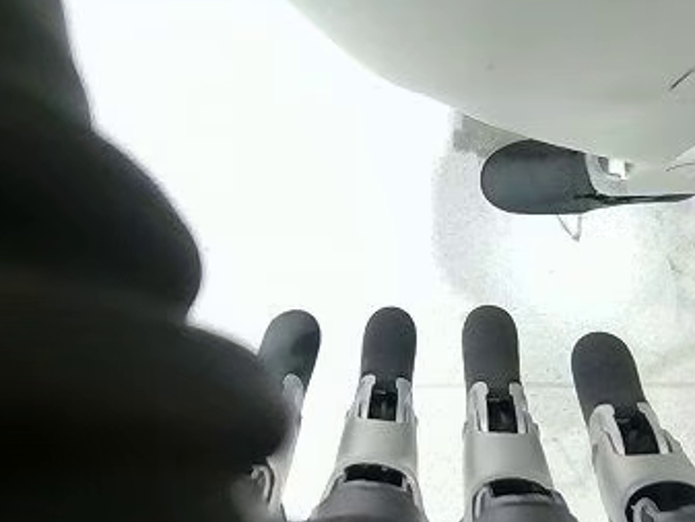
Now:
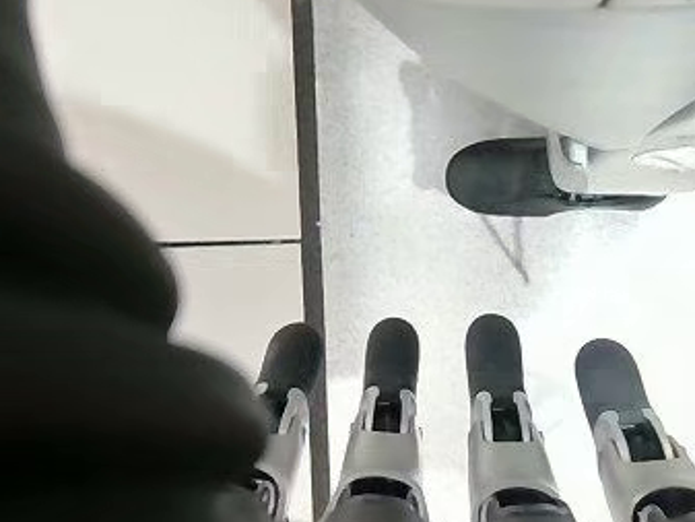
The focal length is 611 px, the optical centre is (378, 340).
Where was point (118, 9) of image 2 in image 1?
out of view
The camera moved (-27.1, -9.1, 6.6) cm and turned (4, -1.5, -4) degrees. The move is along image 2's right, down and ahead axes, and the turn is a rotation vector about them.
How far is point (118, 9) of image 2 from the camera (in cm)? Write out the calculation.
In image 1: out of view, so can't triangulate
Estimated depth ≈ 33.9 cm
